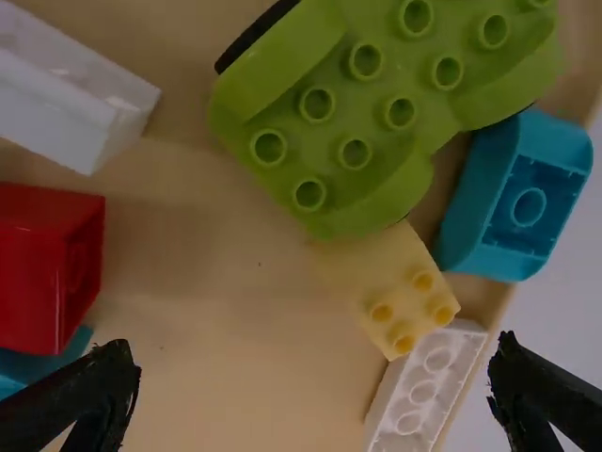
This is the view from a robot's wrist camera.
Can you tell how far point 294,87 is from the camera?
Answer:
Estimated at 9.0 centimeters.
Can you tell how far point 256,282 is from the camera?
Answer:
Estimated at 12.9 centimeters.
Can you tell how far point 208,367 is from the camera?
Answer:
Estimated at 13.6 centimeters.
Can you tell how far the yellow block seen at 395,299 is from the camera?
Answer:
Estimated at 11.9 centimeters.
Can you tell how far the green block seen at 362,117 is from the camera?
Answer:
Estimated at 9.7 centimeters.
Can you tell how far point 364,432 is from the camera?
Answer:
Estimated at 15.7 centimeters.
